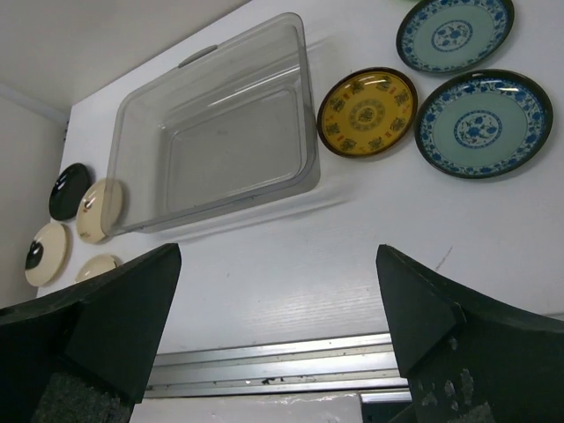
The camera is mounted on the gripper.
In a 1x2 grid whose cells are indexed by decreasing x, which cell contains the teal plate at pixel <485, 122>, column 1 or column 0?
column 0
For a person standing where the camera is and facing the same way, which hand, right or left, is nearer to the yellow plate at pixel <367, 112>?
right
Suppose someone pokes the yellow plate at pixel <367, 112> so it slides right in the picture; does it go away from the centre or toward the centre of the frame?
away from the centre
